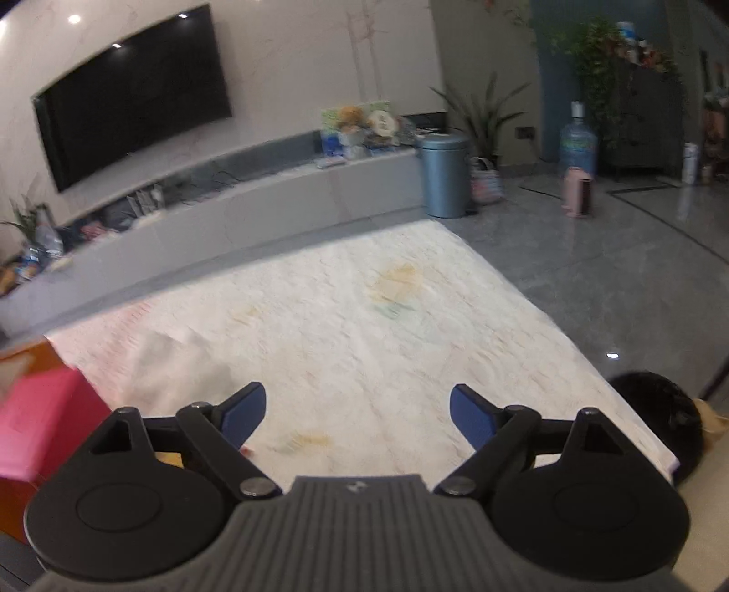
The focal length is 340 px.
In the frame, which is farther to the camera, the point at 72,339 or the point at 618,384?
the point at 72,339

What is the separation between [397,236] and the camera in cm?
54.8

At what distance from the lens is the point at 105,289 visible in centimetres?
155.4

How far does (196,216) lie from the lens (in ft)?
4.930

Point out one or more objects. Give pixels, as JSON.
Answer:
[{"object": "red box", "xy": [41, 418]}]

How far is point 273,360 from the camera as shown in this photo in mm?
353

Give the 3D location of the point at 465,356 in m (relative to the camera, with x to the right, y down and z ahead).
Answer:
(0.099, 0.046, 0.312)

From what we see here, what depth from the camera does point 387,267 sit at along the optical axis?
0.470m

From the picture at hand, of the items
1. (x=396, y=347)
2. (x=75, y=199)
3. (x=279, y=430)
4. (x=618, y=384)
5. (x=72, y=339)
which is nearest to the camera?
(x=279, y=430)

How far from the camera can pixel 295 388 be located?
31.5 cm

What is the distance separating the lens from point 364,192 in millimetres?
1640

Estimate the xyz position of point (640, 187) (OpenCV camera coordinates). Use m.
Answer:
(2.013, -0.862, 1.728)

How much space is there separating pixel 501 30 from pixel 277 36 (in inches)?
52.70

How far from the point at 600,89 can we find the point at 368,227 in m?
1.952

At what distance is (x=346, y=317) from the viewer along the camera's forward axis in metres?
0.394

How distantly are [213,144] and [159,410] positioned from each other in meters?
1.697

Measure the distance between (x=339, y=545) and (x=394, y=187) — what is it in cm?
174.7

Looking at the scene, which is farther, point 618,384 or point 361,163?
point 361,163
